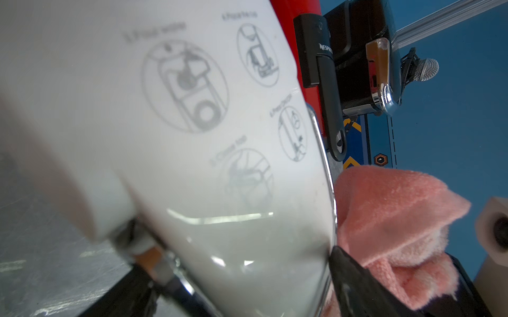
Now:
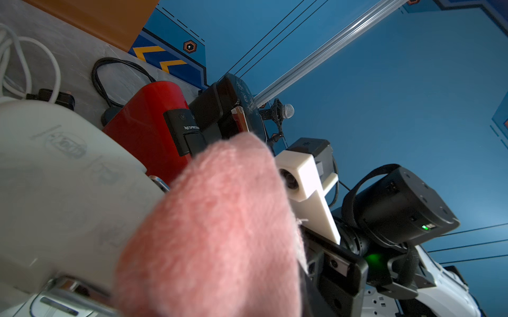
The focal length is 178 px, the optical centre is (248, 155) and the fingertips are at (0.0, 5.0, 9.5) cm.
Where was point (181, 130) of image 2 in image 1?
[314, 49]
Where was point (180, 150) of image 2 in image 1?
[306, 77]
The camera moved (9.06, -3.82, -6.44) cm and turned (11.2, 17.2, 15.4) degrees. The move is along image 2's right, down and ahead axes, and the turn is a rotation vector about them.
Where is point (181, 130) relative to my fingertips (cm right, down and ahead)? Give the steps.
Same point in image 1: (314, 49)
Lens distortion: small
Without the rotation = (314, 49) rotated by (-11.2, -17.2, -15.4) degrees = (233, 90)
Parallax in x = 233 - 181 = 52 px
Pixels from centre = 233 - 248 = -15 px
Depth = (focal length * move right - pixels from centre * move ahead) / parallax = (178 * 9.06 - (-15) * (-6.44)) / 52 = (1612.68 - 96.6) / 52 = 1516.08 / 52 = 29.2 cm
Right of the camera ~ -11.0 cm
Down from the camera ~ -3.8 cm
Offset = (right, down, depth) - fingertips = (-11.0, -3.8, 29.2) - (0.0, 5.0, 9.5) = (-11.0, -8.8, 19.7) cm
Is that point where the fingertips would close? no
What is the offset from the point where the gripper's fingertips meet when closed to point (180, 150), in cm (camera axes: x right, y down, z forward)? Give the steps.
Same point in image 1: (306, 77)
Lens distortion: small
Without the rotation = (306, 77) rotated by (-11.2, -17.2, -15.4) degrees = (233, 113)
Parallax in x = 233 - 180 = 53 px
Pixels from centre = 233 - 248 = -15 px
Depth = (focal length * move right - pixels from centre * move ahead) / parallax = (178 * 9.06 - (-15) * (-6.44)) / 53 = (1612.68 - 96.6) / 53 = 1516.08 / 53 = 28.6 cm
Right of the camera = (x - centre x) * depth / focal length = (180 - 248) * 28.6 / 178 = -10.9 cm
Down from the camera = (y - centre y) * depth / focal length = (150 - 155) * 28.6 / 178 = -0.8 cm
Offset = (right, down, depth) - fingertips = (-10.9, -0.8, 28.6) - (0.0, 5.0, 9.5) = (-10.9, -5.8, 19.1) cm
Is that point where the fingertips would close? no
